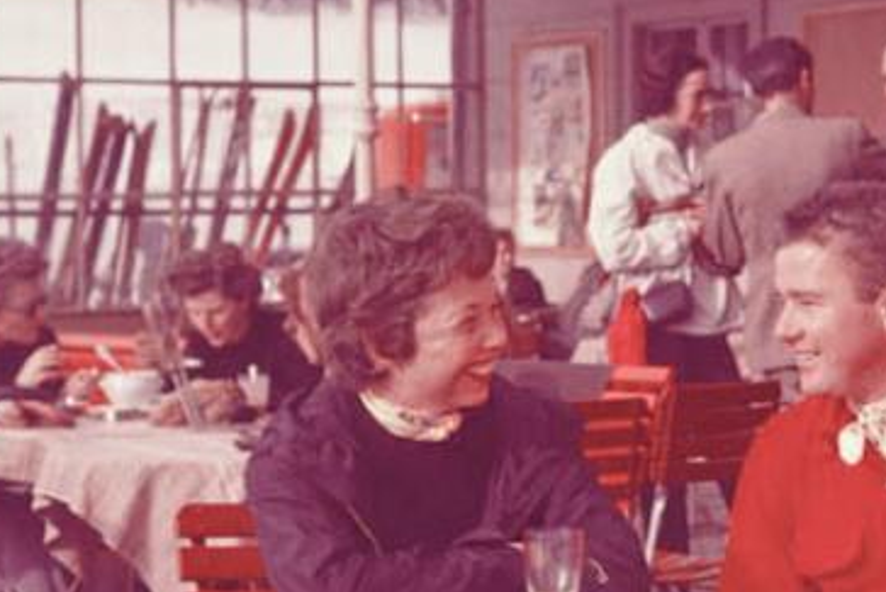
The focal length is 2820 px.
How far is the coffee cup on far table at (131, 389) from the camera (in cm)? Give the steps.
Endpoints: (100, 385), (162, 385)
Real size ≈ 17.1 cm
Size in pixels = 162 - 100 = 62 px
Distance from the camera = focal length * real size / size in pixels = 2820 * 17.1 / 62 = 777.8 cm
